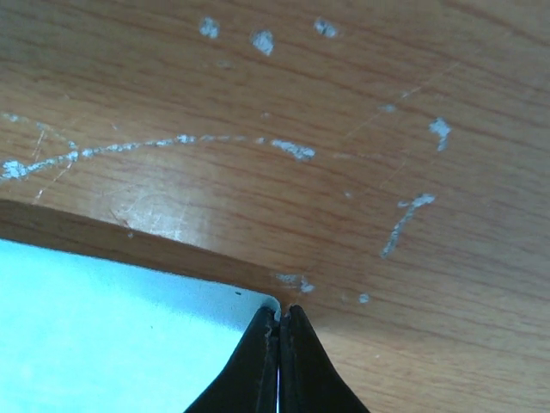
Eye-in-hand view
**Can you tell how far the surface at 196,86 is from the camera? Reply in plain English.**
Seen from the camera, the surface at 196,86 lies at a depth of 7.8 centimeters.

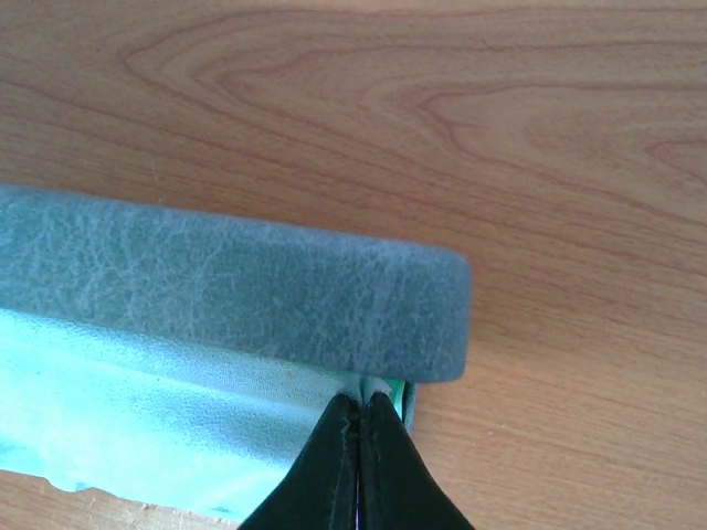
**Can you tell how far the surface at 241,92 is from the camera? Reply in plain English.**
Seen from the camera, the surface at 241,92 lies at a depth of 13.8 centimeters.

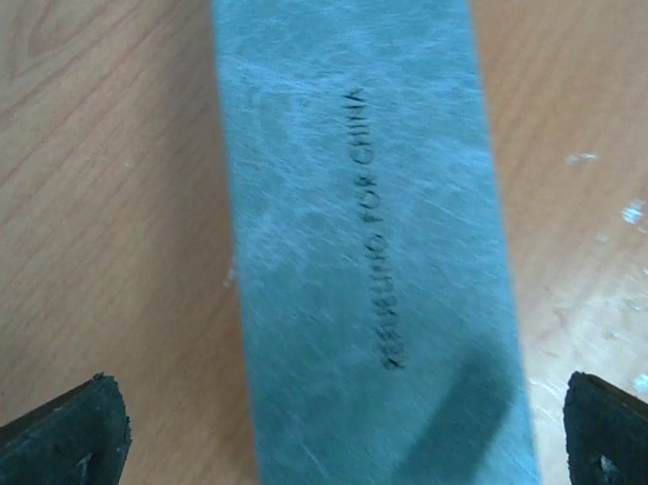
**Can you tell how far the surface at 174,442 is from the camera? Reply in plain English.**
Seen from the camera, the surface at 174,442 lies at a depth of 13.2 centimeters.

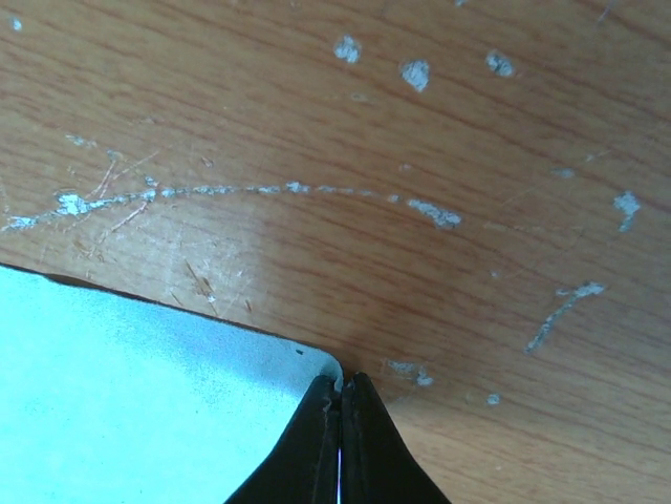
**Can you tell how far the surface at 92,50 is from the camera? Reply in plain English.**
Seen from the camera, the surface at 92,50 lies at a depth of 7.1 centimeters.

